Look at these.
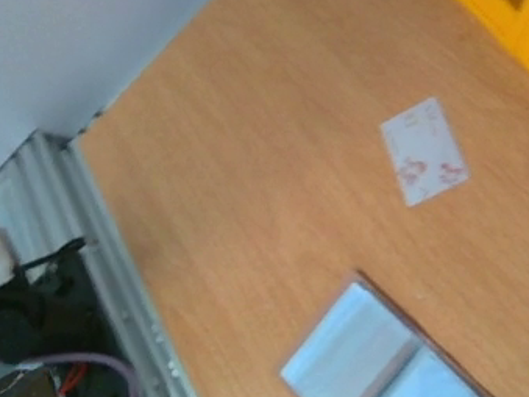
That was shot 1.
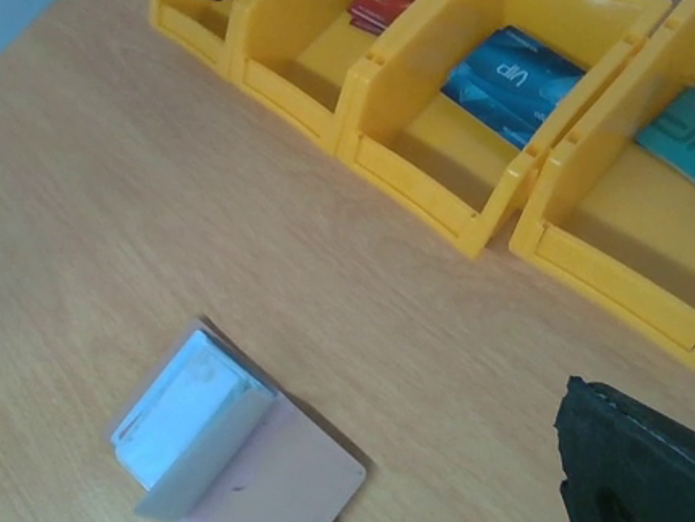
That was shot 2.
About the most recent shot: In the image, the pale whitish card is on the left.
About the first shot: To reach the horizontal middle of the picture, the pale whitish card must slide left.
